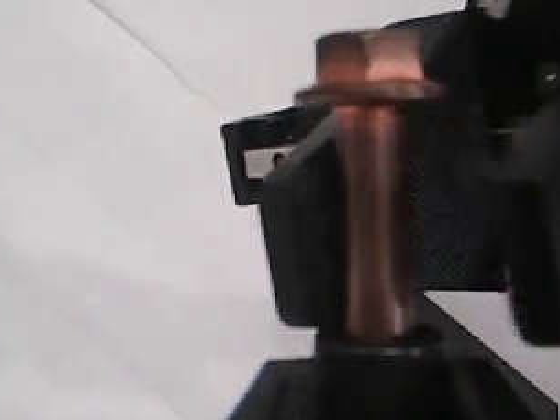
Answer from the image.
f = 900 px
what's the real distance the copper bolt at pixel (369, 202) to pixel (338, 274)
Measure in inches. Just the number. Answer: 0.4
Compute the depth difference, pixel (160, 66) minus pixel (382, 131). Measure in inches. Just the number. Answer: 28.7
Is the copper bolt at pixel (369, 202) at less than 7 in from the camera? True or false? Answer: true
Pixel (338, 274) is how far from the camera? Measure in inches. Just the number. Answer: 4.4
Estimate the camera's range to pixel (171, 182). Measure in inches. Just the number. Answer: 27.6
What depth would a depth sensor at the camera report for pixel (70, 116)? Measure in inches. Just the number. Answer: 26.9
I need the actual distance from pixel (83, 127) to pixel (366, 413), not the on-screen one. Measure in inches. Just the number. Answer: 23.8
